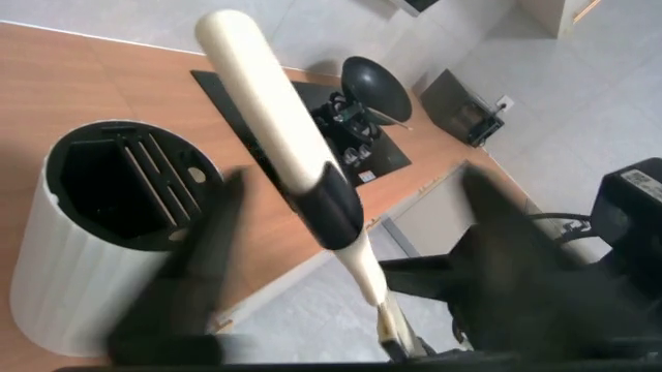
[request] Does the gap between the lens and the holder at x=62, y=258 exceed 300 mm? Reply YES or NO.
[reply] NO
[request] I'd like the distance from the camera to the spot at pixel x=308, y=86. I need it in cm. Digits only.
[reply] 106.3
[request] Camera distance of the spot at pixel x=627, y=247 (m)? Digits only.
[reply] 0.180
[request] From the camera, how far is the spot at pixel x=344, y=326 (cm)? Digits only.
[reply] 170.0
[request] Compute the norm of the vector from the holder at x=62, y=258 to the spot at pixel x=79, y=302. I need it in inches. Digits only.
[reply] 2.1
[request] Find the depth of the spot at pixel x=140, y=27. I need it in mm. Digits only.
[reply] 672
